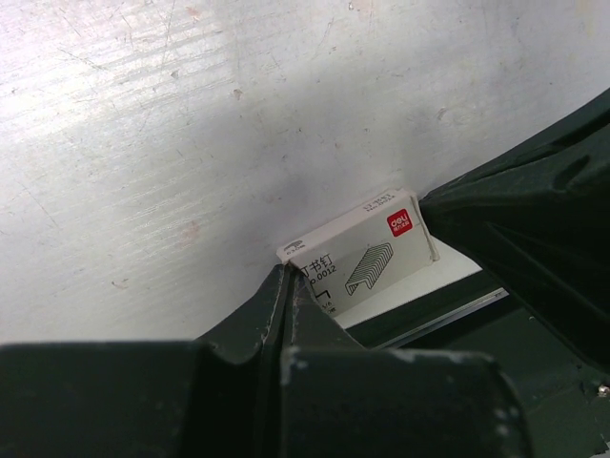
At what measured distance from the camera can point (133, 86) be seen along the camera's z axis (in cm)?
12.0

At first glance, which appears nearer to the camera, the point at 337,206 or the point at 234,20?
the point at 234,20

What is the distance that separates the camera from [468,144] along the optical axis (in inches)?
6.03

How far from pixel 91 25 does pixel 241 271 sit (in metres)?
0.095

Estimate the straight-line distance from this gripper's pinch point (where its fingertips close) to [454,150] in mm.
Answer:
84

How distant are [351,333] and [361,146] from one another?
3.27 inches

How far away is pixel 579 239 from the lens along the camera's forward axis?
3.74 inches

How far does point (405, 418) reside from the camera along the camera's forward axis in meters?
0.030

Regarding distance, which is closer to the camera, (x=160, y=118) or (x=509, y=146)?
(x=160, y=118)

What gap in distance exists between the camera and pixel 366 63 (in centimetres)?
13.4

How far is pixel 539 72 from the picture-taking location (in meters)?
0.151

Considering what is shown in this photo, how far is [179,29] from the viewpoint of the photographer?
11.8 centimetres

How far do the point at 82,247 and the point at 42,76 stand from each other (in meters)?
0.056

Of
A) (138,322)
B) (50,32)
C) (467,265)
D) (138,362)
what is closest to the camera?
(138,362)

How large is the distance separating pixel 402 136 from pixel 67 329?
14.7 cm

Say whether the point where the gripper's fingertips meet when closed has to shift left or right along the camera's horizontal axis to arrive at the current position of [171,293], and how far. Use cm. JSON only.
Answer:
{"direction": "left", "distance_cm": 4.6}

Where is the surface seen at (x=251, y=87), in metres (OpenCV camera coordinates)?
(-0.018, -0.050, 0.128)

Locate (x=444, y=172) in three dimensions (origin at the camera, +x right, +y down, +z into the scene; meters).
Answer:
(0.059, -0.025, 0.154)

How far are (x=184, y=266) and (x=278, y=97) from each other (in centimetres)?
7.1

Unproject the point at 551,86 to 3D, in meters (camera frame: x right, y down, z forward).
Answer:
(0.103, -0.061, 0.154)

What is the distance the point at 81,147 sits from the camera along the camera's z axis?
0.122 m

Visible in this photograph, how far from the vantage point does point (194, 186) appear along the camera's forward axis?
134 millimetres

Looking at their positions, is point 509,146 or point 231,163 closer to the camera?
point 231,163

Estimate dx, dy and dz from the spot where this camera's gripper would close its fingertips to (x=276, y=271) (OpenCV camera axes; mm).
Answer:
(-4, -3, -13)

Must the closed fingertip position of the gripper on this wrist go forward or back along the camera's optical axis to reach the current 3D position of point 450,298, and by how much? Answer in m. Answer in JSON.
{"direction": "forward", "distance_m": 0.030}

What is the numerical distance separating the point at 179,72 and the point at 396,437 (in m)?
0.125

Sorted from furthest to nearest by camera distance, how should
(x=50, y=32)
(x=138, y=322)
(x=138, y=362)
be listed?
(x=138, y=322), (x=50, y=32), (x=138, y=362)
